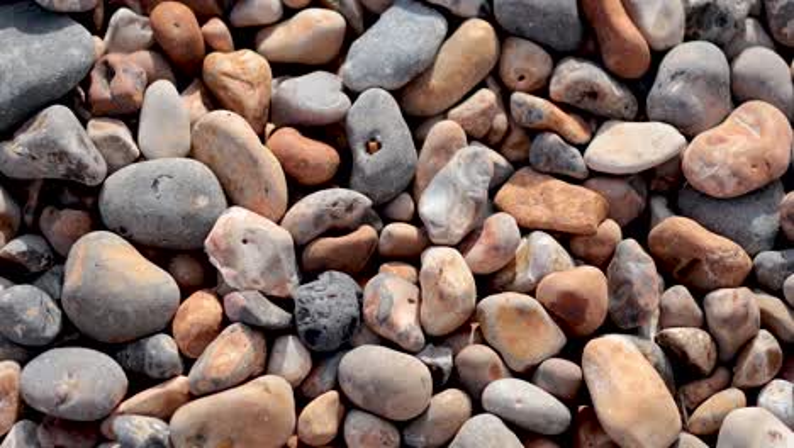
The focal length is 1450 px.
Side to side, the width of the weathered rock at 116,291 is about 4 cm.
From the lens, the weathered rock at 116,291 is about 61 cm away.
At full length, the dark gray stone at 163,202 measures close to 5 cm.
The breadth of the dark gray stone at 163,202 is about 4 cm.
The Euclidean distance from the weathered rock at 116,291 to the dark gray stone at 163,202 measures 4 cm.
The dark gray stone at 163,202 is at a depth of 63 cm.
